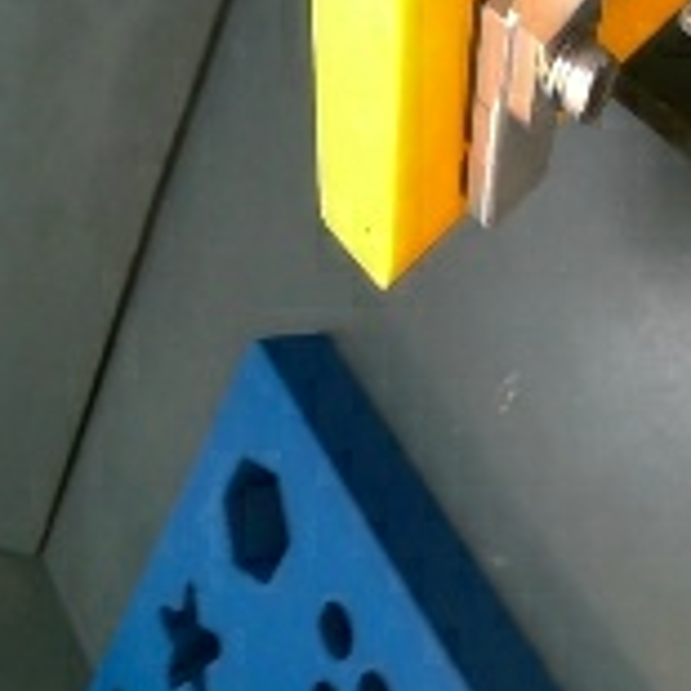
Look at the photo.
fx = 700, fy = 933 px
Operator: Depth reading at the point at (604, 390)? Reply in plain English.
Robot: 27.1 cm.
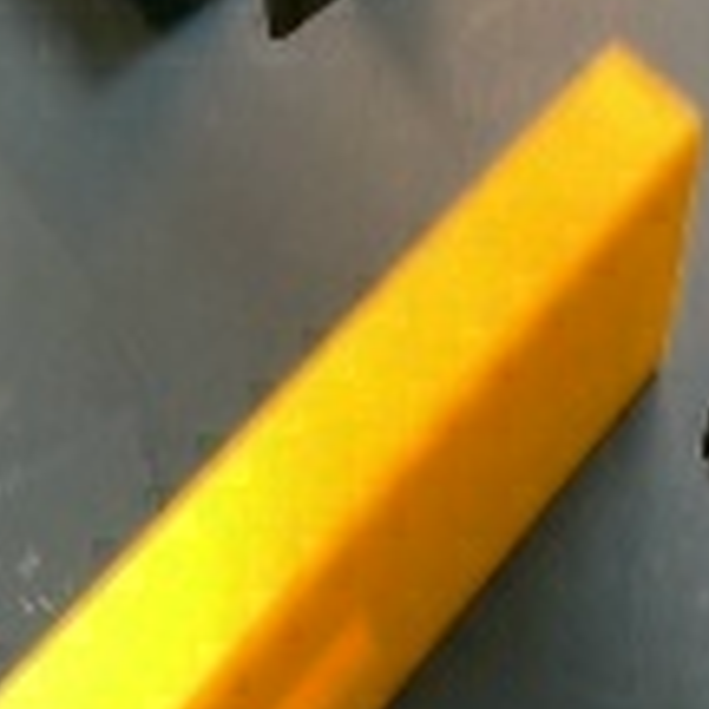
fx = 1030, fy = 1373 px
Operator: Depth reading at the point at (633, 22)? Reply in plain English.
Robot: 24.3 cm.
